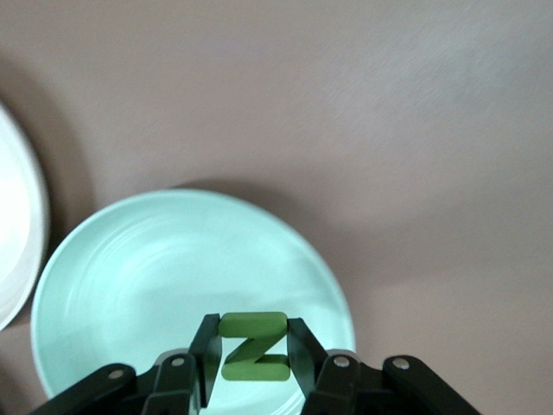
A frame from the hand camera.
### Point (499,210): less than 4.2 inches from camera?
No.

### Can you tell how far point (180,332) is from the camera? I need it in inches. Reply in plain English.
Looks like 9 inches.

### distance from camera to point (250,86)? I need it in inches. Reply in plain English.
Estimated at 8 inches.

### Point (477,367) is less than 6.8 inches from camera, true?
No.

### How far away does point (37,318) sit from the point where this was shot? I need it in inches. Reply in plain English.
I'd say 8 inches.

